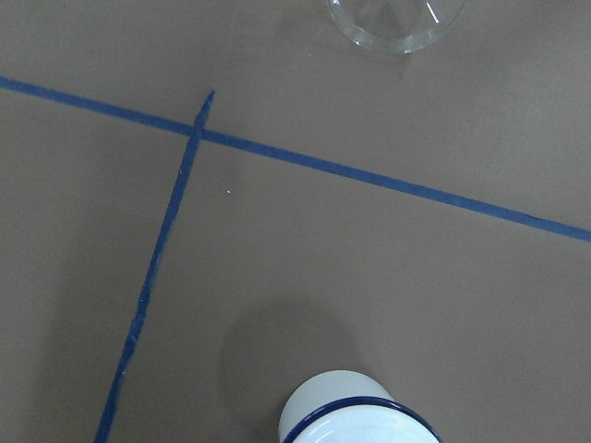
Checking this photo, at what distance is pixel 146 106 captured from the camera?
0.37m

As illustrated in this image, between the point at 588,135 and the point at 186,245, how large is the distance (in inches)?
14.38

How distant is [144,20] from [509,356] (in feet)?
1.40

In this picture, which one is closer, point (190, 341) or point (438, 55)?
point (190, 341)

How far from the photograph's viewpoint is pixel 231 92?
37.1 cm

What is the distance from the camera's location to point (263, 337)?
1.156ft

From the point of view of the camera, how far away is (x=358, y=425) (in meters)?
0.24

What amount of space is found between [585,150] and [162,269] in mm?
383

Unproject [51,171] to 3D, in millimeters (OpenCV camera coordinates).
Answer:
(-205, -44, 358)

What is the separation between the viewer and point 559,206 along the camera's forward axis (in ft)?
1.22

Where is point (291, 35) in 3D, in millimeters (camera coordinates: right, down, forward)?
(-4, -166, 379)

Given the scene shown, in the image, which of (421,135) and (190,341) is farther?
(421,135)

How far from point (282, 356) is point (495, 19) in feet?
1.16

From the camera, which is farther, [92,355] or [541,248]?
[541,248]

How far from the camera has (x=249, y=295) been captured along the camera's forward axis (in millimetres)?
355

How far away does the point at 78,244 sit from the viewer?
35.3 cm

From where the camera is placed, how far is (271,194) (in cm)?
36.4

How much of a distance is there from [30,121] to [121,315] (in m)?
0.18

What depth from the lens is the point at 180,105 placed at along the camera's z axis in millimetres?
369

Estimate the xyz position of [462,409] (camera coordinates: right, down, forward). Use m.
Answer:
(0.137, 0.153, 0.353)

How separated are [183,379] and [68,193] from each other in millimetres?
181
